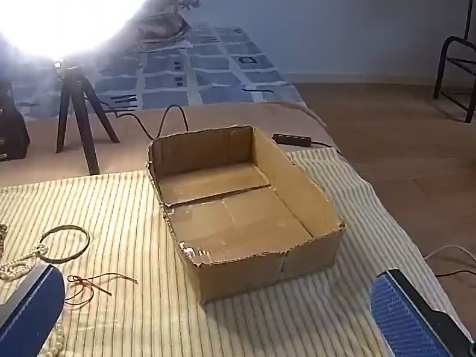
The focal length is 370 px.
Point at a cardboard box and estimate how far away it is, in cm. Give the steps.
Location: (249, 223)
Edge pixels: (169, 229), (310, 178)
Size in pixels = √((310 − 169)² + (229 − 178)²) = 150 px
Real size ≈ 18.7 cm
Distance from the camera = focal length × real size / size in pixels = 370 × 18.7 / 150 = 46.1 cm
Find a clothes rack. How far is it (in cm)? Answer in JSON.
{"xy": [473, 70], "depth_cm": 150.8}
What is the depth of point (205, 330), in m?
0.334
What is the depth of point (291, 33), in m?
1.840
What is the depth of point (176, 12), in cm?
127.2
